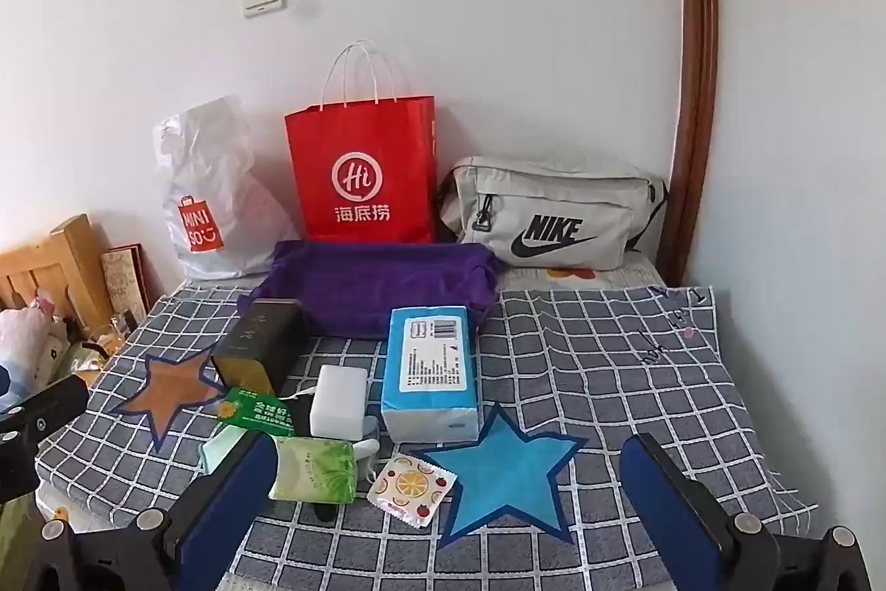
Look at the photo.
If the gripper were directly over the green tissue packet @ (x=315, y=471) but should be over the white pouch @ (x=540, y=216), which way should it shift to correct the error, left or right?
right
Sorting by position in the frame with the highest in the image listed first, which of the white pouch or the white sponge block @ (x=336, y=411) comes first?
the white pouch
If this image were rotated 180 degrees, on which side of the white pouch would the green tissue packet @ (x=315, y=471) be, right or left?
right
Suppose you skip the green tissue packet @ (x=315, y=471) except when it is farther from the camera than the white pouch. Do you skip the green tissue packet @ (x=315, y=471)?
yes
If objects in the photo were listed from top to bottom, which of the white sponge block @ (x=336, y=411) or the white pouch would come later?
the white sponge block
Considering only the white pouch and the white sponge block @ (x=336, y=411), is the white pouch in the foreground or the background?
the background
